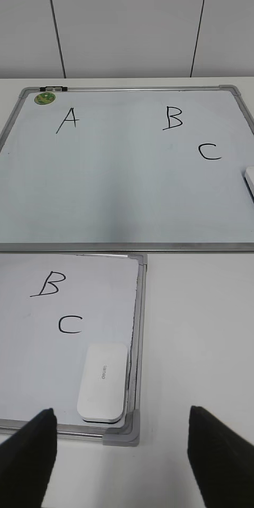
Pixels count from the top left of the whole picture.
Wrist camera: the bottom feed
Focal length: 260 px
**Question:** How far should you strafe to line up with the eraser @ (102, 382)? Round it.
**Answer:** left 2 centimeters

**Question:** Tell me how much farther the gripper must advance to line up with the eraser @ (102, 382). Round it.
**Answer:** 23 centimeters

